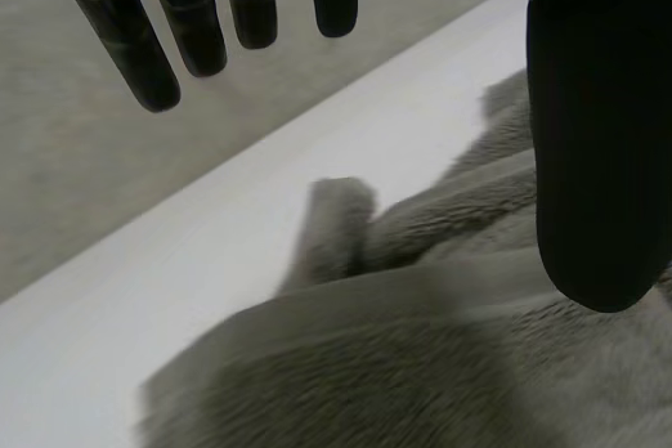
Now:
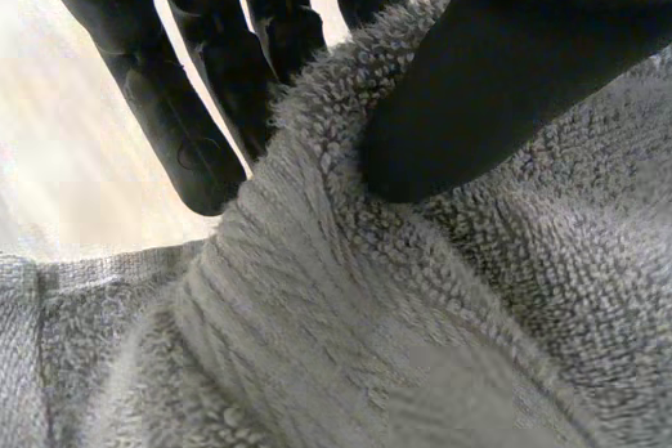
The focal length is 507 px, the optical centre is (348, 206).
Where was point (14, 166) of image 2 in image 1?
out of view
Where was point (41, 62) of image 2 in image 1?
out of view
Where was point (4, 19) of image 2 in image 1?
out of view
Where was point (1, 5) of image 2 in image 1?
out of view
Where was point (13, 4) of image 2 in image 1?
out of view
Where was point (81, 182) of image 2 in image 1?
out of view
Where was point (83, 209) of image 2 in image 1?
out of view
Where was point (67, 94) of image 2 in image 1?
out of view
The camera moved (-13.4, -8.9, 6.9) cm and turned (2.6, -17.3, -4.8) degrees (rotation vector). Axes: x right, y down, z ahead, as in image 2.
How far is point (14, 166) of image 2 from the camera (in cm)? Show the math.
Match in image 1: out of view, so can't triangulate
Estimated depth: about 50.4 cm
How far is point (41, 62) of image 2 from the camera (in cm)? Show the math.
Match in image 1: out of view, so can't triangulate
Estimated depth: about 49.4 cm
